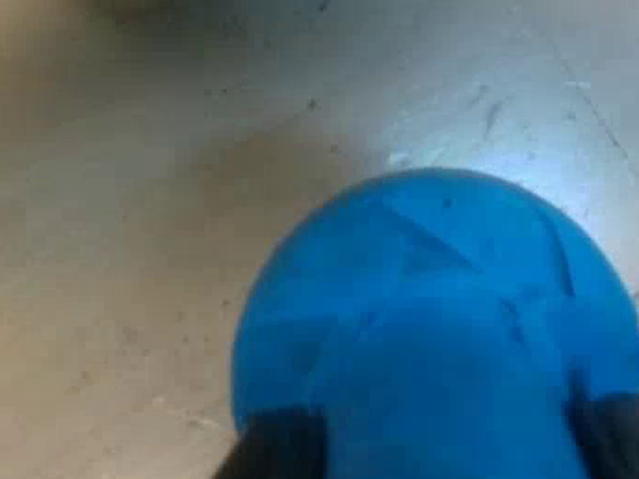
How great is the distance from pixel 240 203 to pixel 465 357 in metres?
0.114

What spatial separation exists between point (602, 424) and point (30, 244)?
0.445 ft

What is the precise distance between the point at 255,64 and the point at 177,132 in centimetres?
2.0

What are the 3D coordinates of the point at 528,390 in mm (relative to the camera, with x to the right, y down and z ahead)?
(20, 14, 104)

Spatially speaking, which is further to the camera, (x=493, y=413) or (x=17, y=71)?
(x=17, y=71)

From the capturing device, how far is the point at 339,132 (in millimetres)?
217

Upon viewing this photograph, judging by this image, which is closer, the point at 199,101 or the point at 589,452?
the point at 589,452

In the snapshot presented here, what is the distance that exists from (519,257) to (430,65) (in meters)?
0.099

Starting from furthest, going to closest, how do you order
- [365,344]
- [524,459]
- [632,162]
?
[632,162], [365,344], [524,459]

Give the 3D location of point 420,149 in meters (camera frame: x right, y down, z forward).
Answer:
(0.020, -0.018, 0.218)

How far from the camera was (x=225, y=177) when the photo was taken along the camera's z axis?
0.216 metres

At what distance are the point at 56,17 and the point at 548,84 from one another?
0.309 ft

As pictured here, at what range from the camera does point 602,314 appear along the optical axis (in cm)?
12.9

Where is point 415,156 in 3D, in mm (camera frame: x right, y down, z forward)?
(19, -16, 218)

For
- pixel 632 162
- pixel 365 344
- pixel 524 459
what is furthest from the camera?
pixel 632 162

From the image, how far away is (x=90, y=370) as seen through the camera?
8.51 inches

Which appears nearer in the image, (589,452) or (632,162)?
(589,452)

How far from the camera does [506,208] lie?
0.130 meters

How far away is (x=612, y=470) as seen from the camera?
9.6 cm

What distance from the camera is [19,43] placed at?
21.2 cm

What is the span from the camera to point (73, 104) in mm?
214

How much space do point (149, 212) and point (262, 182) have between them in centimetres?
2.2

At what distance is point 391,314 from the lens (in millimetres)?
118
